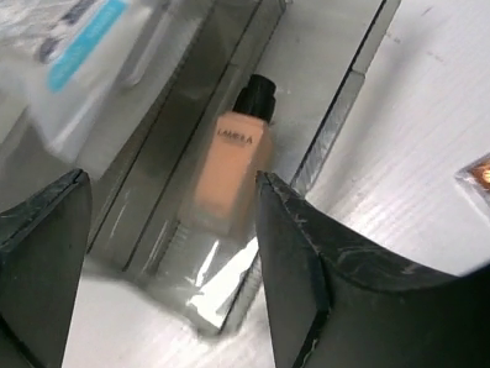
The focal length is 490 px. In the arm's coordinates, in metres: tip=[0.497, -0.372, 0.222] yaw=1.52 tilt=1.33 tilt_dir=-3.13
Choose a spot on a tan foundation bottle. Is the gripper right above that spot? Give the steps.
Tan foundation bottle: pixel (217, 204)
Where the gripper would land: (264, 276)
Gap right in the image ≈ -0.011 m
Gap up in the image ≈ 0.025 m
Image right, in the arm's axes = (cos(yaw), sin(yaw)) = (cos(1.52), sin(1.52)) = (0.051, 0.999)
Image up, in the arm's axes = (-sin(yaw), cos(yaw)) = (-0.999, 0.051)
Move = gap right × image right + gap up × image up = -0.011 × (0.051, 0.999) + 0.025 × (-0.999, 0.051) = (-0.026, -0.010) m
New position = tip + move = (0.497, -0.372) + (-0.026, -0.010) = (0.471, -0.382) m
Distance to move = √((-0.026)² + (-0.010)²) = 0.028 m
Lined up (within 0.02 m)? 0.028 ≥ 0.02, so no
